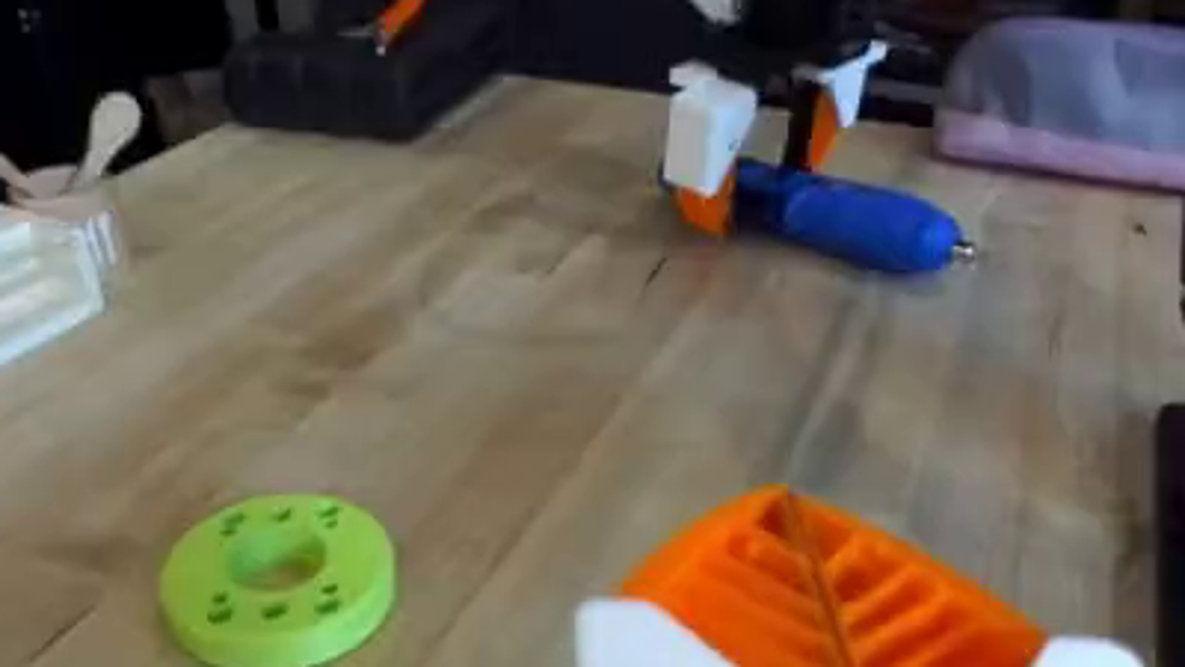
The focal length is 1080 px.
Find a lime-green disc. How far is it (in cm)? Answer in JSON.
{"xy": [279, 570], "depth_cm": 43.2}
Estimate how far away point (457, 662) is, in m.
0.399
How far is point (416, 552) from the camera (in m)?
0.449
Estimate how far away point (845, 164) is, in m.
0.812
